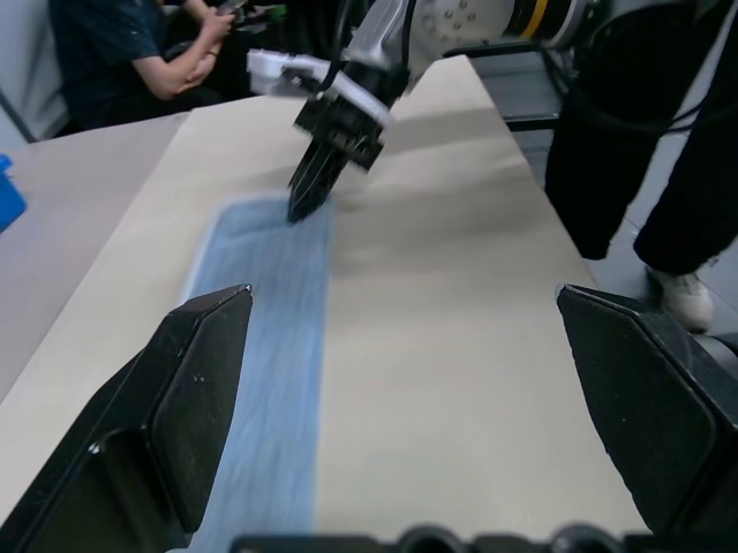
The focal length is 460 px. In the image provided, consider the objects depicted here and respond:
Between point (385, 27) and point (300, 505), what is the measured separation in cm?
30.4

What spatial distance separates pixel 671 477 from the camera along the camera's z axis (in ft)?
0.218

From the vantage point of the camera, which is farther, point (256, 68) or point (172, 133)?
point (172, 133)

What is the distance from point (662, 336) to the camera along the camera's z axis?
0.071 m

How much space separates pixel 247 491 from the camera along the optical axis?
0.214 m

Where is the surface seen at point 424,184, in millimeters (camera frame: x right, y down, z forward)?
(48, -80, 389)

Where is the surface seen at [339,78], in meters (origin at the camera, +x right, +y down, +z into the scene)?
(-0.019, -0.138, 0.312)

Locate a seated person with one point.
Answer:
[138, 58]

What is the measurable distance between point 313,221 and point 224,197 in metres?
0.115

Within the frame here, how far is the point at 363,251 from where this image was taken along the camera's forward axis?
13.30 inches

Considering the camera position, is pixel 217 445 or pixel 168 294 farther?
pixel 168 294

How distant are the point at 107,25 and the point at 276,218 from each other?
0.972 metres

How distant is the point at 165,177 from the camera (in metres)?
0.505

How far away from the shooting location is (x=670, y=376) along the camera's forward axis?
0.066 m

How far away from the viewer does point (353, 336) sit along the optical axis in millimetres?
278

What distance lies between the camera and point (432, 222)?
348 mm

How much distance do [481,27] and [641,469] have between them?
31.9 centimetres

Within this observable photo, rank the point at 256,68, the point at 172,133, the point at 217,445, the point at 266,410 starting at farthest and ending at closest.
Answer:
the point at 172,133
the point at 256,68
the point at 266,410
the point at 217,445
